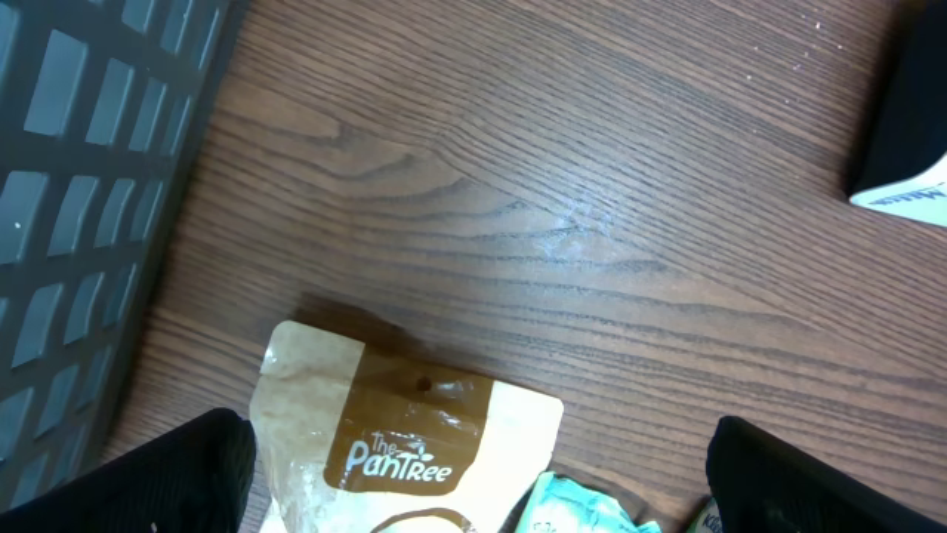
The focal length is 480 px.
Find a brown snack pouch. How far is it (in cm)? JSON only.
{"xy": [406, 443], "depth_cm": 22.7}
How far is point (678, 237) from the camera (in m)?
0.259
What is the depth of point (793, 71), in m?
0.254
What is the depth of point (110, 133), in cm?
15.0
